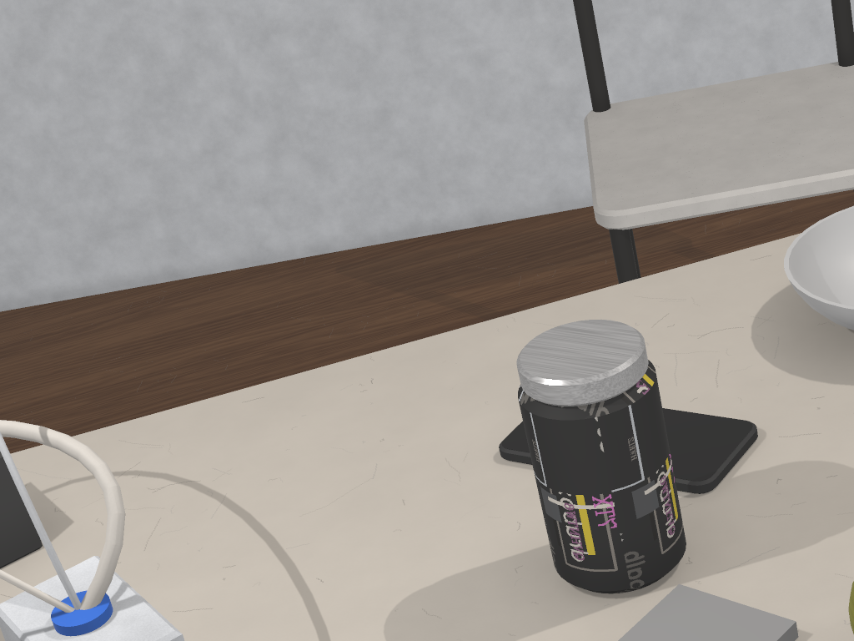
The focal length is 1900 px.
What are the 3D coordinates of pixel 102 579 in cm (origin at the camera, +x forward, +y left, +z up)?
(81.3, 13.9, -11.1)

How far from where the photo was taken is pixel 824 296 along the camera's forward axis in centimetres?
119.0

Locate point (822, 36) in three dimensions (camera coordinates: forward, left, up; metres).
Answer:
(3.591, -0.748, 0.537)

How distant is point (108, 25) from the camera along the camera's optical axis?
3630 mm

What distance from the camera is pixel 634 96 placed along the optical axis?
365.9 cm

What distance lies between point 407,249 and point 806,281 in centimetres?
259.5

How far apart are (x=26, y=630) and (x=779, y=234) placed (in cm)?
279.6

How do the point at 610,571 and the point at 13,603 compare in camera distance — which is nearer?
the point at 13,603

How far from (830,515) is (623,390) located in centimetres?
15.5

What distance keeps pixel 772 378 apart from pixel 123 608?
1.566 ft

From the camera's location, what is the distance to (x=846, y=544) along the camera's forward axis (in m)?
0.979

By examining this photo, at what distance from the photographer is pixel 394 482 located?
3.701 feet

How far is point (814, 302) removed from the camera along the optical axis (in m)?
1.138

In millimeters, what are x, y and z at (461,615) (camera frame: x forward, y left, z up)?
(994, -18, -154)

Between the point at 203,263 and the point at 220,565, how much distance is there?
9.180 feet

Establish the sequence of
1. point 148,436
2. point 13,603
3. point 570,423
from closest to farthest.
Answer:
point 13,603
point 570,423
point 148,436

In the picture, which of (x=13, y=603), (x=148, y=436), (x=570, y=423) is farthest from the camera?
(x=148, y=436)

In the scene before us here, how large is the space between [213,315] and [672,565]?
2.761 m

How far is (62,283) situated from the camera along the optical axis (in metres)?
3.884

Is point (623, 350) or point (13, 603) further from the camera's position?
point (623, 350)

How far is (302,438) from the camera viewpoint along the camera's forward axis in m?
1.199

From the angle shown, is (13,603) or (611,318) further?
(611,318)

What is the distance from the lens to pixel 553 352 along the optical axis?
954 millimetres
